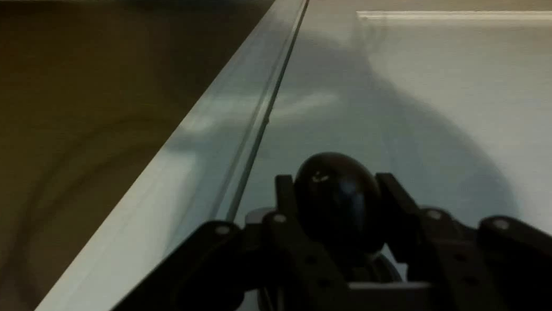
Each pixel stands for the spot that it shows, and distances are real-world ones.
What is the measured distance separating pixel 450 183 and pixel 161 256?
20.7cm

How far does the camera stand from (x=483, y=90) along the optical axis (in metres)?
0.434

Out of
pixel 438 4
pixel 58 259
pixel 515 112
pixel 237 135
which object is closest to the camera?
pixel 58 259

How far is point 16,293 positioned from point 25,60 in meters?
0.454

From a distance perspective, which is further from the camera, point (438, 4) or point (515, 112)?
point (438, 4)

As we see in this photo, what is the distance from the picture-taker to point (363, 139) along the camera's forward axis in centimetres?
33.8

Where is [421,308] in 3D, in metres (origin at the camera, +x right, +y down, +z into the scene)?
(0.034, 0.035, 0.090)

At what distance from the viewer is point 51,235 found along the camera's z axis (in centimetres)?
23.0

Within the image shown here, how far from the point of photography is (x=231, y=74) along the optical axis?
452 mm

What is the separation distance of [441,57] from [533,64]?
0.363ft

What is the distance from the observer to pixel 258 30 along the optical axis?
0.633m

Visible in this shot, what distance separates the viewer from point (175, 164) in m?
0.285

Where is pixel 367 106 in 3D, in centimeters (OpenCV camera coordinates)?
(9.4, -5.0, 39.9)

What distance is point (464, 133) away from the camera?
1.149ft

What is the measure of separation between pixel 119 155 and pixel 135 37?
1.278 feet

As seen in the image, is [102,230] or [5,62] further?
[5,62]

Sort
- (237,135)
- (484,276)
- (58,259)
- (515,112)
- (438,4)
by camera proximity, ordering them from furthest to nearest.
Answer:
(438,4), (515,112), (237,135), (58,259), (484,276)

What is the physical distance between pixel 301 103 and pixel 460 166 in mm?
166

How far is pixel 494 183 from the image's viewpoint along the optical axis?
0.284 m

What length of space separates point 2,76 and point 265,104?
1.145 feet

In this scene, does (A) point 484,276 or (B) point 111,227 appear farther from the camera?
(B) point 111,227

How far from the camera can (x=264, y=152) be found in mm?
317

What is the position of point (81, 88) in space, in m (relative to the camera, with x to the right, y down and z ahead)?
(-0.226, -0.078, 0.442)
